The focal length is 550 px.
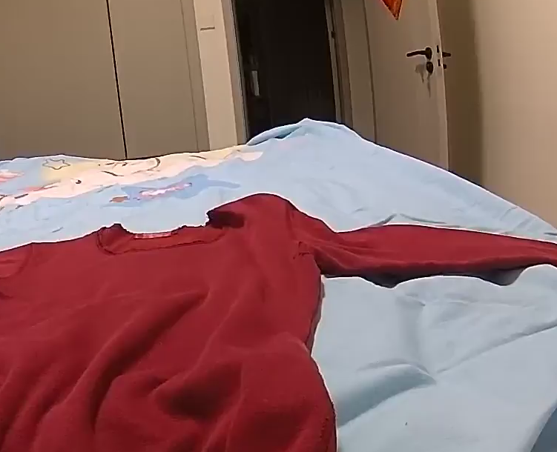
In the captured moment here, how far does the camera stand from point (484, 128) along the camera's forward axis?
262.7cm

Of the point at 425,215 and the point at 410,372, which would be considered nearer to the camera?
the point at 410,372

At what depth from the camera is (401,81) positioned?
275.1cm

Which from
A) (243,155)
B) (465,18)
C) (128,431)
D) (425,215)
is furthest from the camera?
(465,18)

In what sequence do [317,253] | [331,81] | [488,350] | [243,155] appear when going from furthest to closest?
[331,81] > [243,155] > [317,253] > [488,350]

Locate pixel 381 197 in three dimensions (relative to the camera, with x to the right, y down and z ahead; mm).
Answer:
(163, -48, 860)

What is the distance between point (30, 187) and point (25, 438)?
146.6cm

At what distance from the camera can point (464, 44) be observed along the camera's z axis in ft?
8.795

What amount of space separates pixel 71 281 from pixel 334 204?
437 millimetres

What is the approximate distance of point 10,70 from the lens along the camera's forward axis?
9.814 ft

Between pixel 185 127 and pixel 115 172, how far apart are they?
61.65 inches

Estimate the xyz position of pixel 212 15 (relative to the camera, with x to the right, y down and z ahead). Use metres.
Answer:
(-0.328, -1.238, 3.027)

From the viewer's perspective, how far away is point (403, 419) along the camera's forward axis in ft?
1.027

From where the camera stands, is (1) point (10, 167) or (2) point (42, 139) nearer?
(1) point (10, 167)

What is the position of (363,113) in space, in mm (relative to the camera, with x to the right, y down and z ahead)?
(666, -866, 4128)

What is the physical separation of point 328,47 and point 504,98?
240.6 centimetres

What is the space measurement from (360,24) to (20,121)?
2560 mm

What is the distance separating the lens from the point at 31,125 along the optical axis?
3.065 meters

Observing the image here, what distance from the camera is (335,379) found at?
0.356m

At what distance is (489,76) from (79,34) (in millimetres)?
2244

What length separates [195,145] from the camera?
317.5 centimetres

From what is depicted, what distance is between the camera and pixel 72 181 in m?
1.578

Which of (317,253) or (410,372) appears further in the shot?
(317,253)
